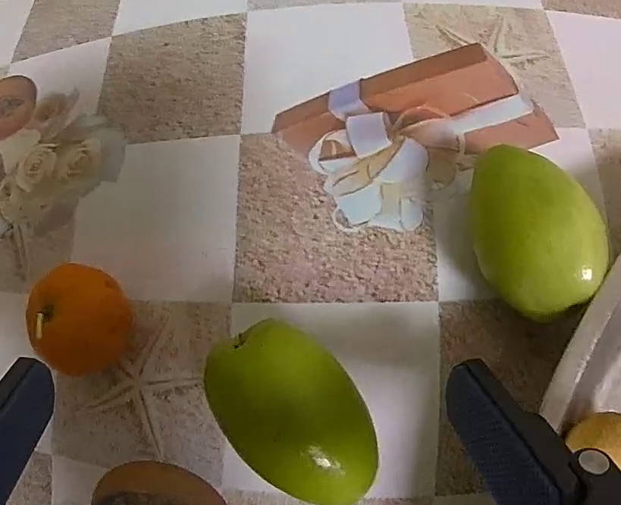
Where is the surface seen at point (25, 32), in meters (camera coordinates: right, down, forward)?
(-0.153, -0.121, 0.199)

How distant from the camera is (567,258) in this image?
0.107 meters

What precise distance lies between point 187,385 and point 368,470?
2.58 inches

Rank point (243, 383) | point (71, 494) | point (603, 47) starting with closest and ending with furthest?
1. point (243, 383)
2. point (71, 494)
3. point (603, 47)

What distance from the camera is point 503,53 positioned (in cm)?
16.2

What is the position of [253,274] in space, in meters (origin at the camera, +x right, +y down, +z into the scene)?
(-0.018, 0.007, 0.150)

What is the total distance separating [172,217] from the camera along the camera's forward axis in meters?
0.159

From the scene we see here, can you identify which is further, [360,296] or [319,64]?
[319,64]

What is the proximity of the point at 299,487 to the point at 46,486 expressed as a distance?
102 mm

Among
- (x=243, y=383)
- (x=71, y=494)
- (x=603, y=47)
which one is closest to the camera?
(x=243, y=383)

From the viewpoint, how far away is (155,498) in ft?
0.435

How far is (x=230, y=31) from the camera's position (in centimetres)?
17.7

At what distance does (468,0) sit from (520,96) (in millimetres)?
52

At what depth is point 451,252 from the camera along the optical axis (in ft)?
0.475

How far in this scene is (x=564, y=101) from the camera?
0.154 metres

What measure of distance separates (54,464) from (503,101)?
0.696ft

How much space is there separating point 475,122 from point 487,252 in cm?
5.7

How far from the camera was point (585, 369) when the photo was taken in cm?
10.2

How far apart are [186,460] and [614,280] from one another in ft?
0.449

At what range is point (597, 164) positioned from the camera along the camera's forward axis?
0.146m

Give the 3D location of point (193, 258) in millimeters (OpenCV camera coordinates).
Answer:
(-39, 2, 154)

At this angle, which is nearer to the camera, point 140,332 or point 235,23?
point 140,332

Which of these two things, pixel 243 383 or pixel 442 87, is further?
pixel 442 87
